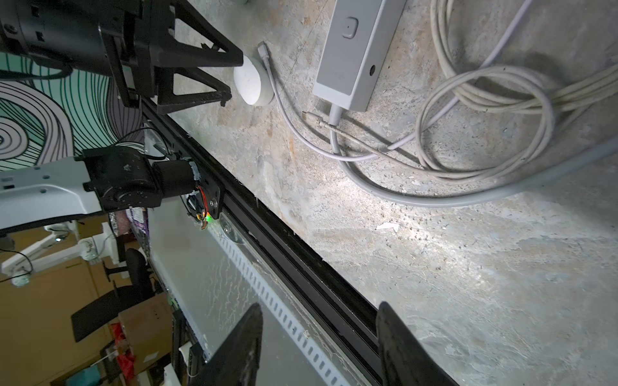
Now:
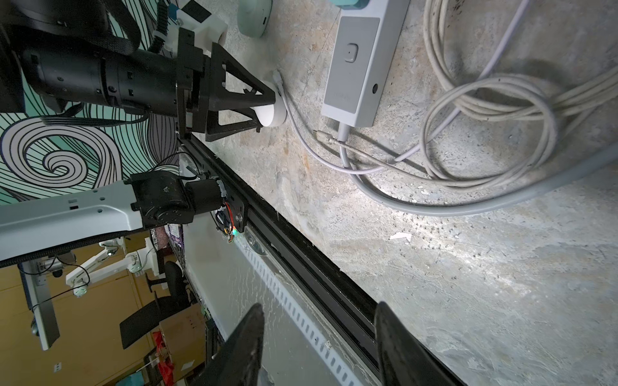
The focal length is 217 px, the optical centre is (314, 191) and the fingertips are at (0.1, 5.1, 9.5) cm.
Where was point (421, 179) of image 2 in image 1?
[413, 169]
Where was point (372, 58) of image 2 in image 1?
[373, 35]
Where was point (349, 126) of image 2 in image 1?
[342, 108]
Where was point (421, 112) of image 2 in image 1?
[418, 100]
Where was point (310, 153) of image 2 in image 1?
[297, 136]
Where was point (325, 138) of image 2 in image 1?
[315, 121]
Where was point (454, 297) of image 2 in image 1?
[437, 286]
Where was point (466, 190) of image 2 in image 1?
[457, 182]
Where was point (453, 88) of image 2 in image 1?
[455, 75]
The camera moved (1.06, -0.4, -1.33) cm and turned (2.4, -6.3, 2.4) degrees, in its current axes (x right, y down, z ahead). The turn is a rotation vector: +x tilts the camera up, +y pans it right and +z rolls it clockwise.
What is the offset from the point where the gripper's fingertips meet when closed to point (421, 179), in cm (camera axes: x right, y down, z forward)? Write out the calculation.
Same point in image 1: (413, 169)
Lens distortion: small
Corrected for the turn = (413, 169) rotated by (-2.4, 6.3, -2.4) degrees = (442, 172)
Shift in x = 442 − 421 = 21 px
Pixels from centre = 442 − 314 = 128 px
Depth = (focal length × move right − pixels from centre × move ahead) / shift = (217 × 1.06 − 128 × (-1.33)) / 21 = (230.02 − (-170.24)) / 21 = 400.26 / 21 = 19.1 cm
Right of the camera ≈ 9.4 cm
Down from the camera ≈ -0.9 cm
Offset = (right, down, depth) − fingertips = (9.4, -0.9, 19.1) − (0.1, 5.1, 9.5) = (9.3, -6.0, 9.6) cm
If I closed now, would that point be between the fingertips? no
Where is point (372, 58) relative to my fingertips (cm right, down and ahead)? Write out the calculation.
Same point in image 1: (373, 35)
Lens distortion: small
Corrected for the turn = (373, 35) rotated by (-2.4, 6.3, -2.4) degrees = (391, 41)
Shift in x = 391 − 372 = 19 px
Pixels from centre = 391 − 314 = 77 px
Depth = (focal length × move right − pixels from centre × move ahead) / shift = (217 × 1.06 − 77 × (-1.33)) / 19 = (230.02 − (-102.41)) / 19 = 332.43 / 19 = 17.5 cm
Right of the camera ≈ 4.7 cm
Down from the camera ≈ -10.0 cm
Offset = (right, down, depth) − fingertips = (4.7, -10.0, 17.5) − (0.1, 5.1, 9.5) = (4.6, -15.1, 8.0) cm
If I closed now, would that point be between the fingertips? no
